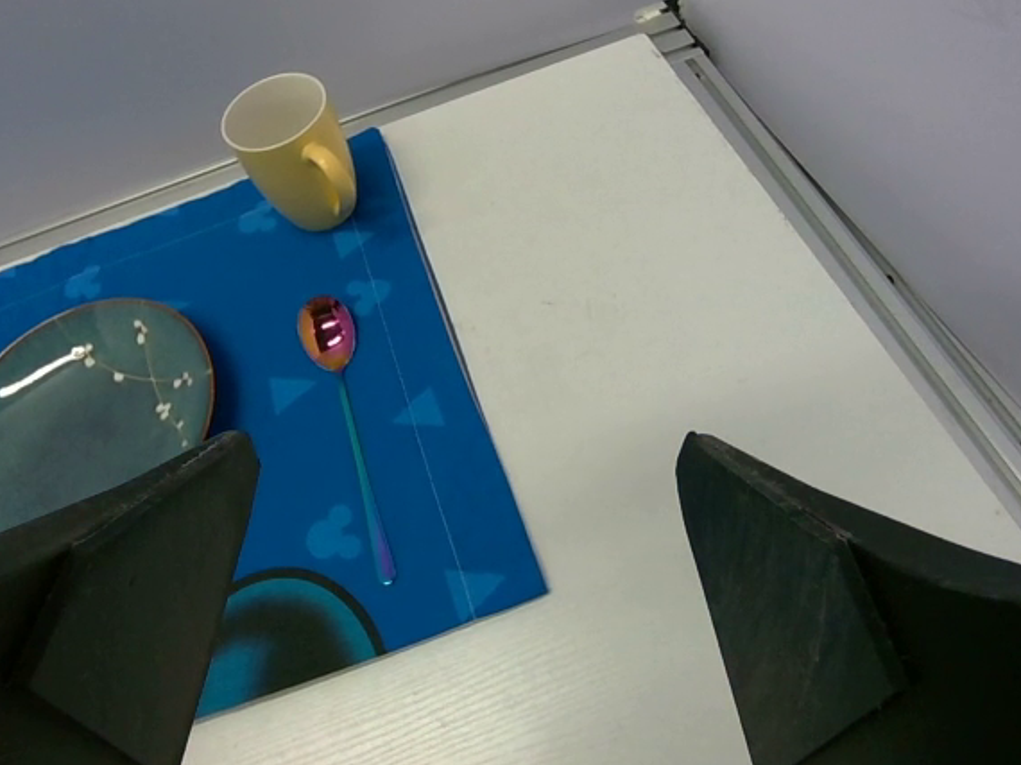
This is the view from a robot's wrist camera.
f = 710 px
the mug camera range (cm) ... 53.1
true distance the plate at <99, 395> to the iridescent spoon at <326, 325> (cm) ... 18.3
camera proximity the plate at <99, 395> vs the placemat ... placemat
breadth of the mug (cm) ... 7.2
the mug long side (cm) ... 11.6
